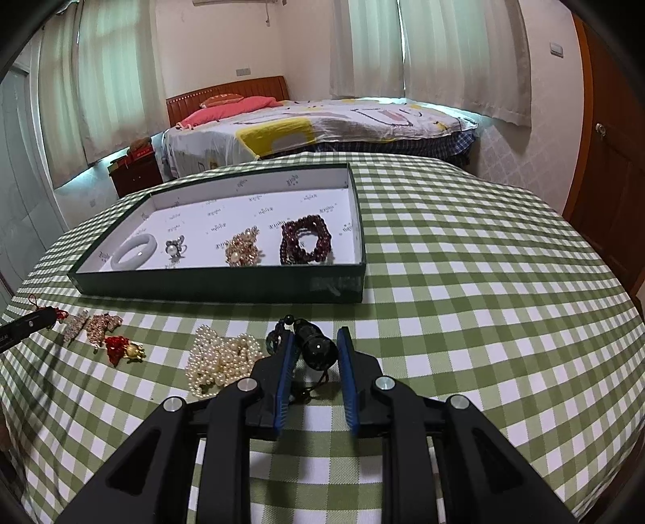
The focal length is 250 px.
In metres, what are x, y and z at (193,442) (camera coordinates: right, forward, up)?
(-0.040, 0.061, -0.055)

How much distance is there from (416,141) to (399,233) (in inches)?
35.38

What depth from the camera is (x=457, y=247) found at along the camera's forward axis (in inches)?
8.22

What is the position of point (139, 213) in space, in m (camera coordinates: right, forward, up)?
(-0.282, 0.317, 0.103)

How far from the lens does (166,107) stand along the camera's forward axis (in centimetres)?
162.6

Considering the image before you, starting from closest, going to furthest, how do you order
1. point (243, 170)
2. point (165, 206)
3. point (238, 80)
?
1. point (165, 206)
2. point (243, 170)
3. point (238, 80)

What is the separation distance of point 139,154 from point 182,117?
61.4cm

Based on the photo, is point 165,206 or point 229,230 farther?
point 165,206

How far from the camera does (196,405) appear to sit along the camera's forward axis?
2.74 inches

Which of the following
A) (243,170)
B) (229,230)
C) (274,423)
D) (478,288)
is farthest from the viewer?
(243,170)

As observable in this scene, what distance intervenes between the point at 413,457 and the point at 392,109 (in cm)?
134.2

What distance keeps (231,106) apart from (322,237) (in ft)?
7.39

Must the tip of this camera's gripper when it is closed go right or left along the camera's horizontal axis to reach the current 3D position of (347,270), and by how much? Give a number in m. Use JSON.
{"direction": "right", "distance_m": 0.019}

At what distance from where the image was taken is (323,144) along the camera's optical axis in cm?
64.1

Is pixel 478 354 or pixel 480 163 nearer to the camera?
pixel 478 354

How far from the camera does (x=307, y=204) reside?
291 mm

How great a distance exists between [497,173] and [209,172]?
5.255ft

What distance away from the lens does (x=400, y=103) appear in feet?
4.40

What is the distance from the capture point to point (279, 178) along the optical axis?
12.55 inches

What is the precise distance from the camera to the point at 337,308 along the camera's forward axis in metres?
0.17

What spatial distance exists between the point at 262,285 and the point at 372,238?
119 millimetres

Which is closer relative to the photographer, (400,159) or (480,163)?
(400,159)

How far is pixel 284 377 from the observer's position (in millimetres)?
85

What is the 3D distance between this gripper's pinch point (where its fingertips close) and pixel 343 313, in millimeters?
42

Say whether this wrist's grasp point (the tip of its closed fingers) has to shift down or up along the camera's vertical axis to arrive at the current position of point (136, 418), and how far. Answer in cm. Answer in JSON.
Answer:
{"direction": "down", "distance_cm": 5.5}

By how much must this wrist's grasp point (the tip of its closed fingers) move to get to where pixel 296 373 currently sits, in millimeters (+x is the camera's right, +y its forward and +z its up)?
(-11, 4, -18)

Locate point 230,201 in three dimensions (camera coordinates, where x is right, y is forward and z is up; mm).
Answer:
(-119, 325, 107)
